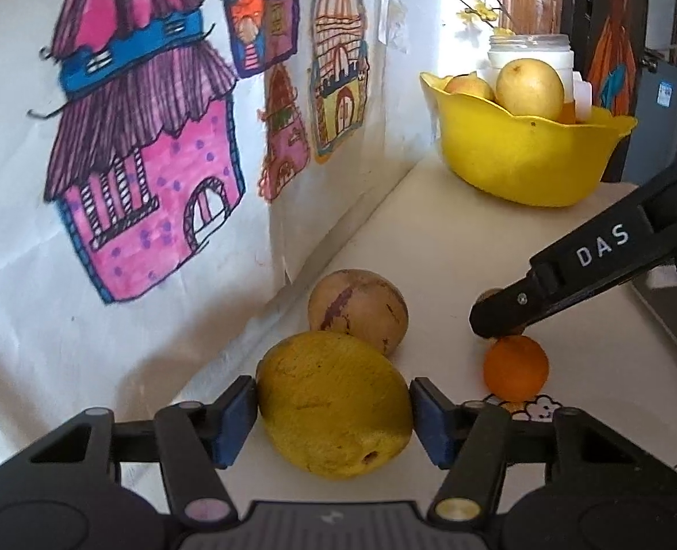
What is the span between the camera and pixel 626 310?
0.830 ft

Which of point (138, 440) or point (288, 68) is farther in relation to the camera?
point (288, 68)

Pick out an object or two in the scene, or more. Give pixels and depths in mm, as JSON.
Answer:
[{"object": "white jar", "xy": [533, 51], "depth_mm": 301}, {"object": "yellow bowl", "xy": [524, 155], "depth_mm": 323}, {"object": "large yellow fruit", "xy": [335, 405], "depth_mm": 127}]

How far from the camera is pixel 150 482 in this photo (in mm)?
146

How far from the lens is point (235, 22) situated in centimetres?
13.2

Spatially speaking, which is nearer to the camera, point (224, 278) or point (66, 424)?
point (66, 424)

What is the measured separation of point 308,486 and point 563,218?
33.6 cm

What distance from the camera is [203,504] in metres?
0.060

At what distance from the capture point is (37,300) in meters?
0.093

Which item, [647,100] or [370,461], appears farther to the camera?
[647,100]

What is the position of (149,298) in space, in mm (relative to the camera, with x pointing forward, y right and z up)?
(132, -63, -8)

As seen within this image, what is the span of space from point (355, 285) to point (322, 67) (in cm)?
11.4

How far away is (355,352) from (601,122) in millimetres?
407

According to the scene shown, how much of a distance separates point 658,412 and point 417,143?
1.121ft

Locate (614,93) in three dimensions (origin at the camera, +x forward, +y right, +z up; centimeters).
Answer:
(85.9, 71.0, 47.0)

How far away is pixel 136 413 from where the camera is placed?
0.125 m

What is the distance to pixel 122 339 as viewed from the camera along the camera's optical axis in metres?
0.121

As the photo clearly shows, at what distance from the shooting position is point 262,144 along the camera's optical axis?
6.50 inches
